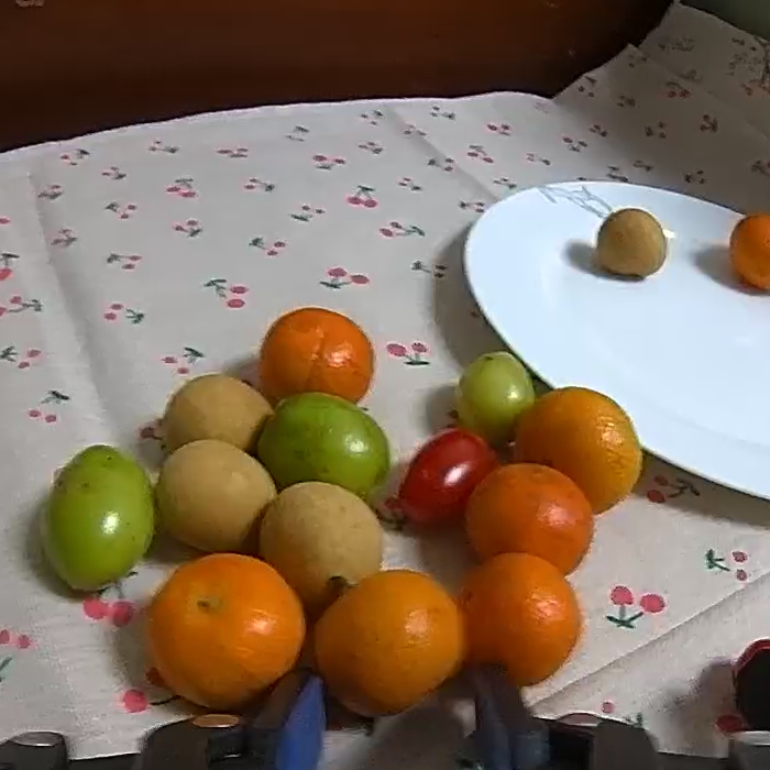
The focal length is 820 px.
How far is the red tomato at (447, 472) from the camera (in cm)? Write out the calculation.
Real size ≈ 2.9 cm
Edge pixels: (412, 523), (474, 434)
Size in pixels = √((474 − 412)² + (523 − 434)²) = 108 px
Distance = focal length × real size ÷ size in pixels = 820 × 2.9 ÷ 108 = 22.0 cm
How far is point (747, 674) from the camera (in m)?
0.168
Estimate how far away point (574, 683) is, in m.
0.186
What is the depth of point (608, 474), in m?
0.207
